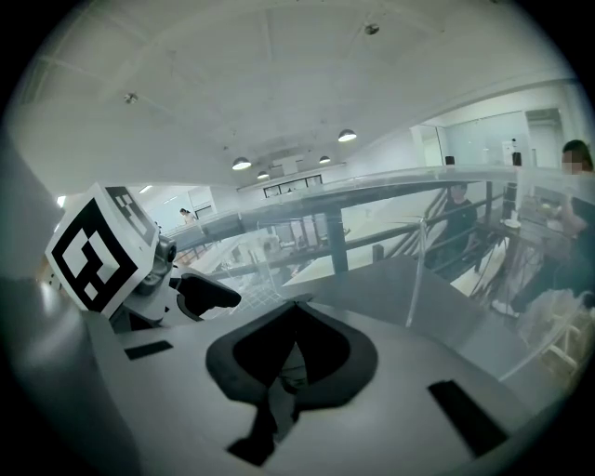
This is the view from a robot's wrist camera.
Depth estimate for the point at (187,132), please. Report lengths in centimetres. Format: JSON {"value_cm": 251.9}
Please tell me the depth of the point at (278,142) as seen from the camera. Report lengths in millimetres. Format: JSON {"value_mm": 4629}
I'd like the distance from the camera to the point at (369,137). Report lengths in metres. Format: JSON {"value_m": 3.984}
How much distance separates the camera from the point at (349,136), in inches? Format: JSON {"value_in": 126.1}
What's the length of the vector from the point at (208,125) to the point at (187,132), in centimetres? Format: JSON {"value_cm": 59.3}
